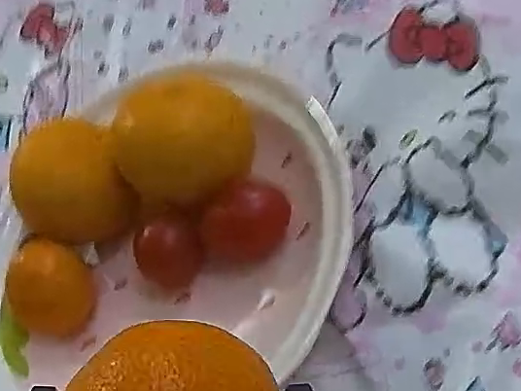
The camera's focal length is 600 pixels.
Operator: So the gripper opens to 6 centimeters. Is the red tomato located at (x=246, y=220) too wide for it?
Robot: No
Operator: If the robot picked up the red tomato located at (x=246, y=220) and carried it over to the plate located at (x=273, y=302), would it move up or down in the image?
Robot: down
